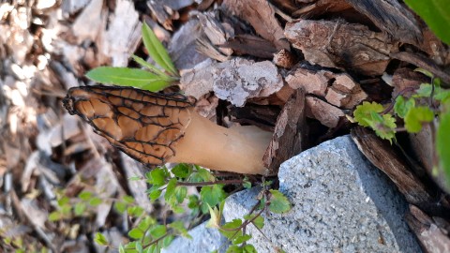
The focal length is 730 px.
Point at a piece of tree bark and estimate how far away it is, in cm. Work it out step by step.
Position in the image: (341, 45)
Edges: (285, 32), (389, 57)
Span in pixels = sqrt((389 - 285)^2 + (57 - 32)^2) = 107 px
Real span: about 5.1 cm
Distance from the camera = focal length * real span / span in pixels = 730 * 5.1 / 107 = 34.8 cm
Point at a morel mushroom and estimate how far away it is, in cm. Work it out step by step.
Position in the image: (166, 129)
Edges: (65, 97), (262, 157)
Span in pixels = sqrt((262 - 65)^2 + (157 - 97)^2) = 206 px
Real span: about 9.7 cm
Distance from the camera = focal length * real span / span in pixels = 730 * 9.7 / 206 = 34.4 cm
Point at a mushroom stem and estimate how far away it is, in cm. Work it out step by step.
Position in the image: (222, 146)
Edges: (178, 141), (263, 153)
Span in pixels = sqrt((263 - 178)^2 + (153 - 141)^2) = 86 px
Real span: about 4.3 cm
Distance from the camera = focal length * real span / span in pixels = 730 * 4.3 / 86 = 36.5 cm
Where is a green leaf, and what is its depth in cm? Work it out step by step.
Position in the image: (127, 78)
Edges: (87, 72), (170, 83)
Span in pixels = sqrt((170 - 87)^2 + (83 - 72)^2) = 84 px
Real span: about 4.8 cm
Distance from the camera = focal length * real span / span in pixels = 730 * 4.8 / 84 = 41.7 cm
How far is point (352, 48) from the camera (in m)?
0.34
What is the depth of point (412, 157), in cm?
34.2
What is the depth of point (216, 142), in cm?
36.2
